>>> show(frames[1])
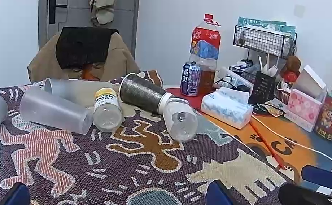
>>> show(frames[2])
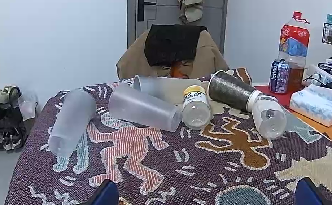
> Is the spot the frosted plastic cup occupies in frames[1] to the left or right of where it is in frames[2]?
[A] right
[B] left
[B] left
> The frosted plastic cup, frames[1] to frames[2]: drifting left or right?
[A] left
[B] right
[B] right
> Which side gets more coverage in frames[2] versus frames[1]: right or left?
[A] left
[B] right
[A] left
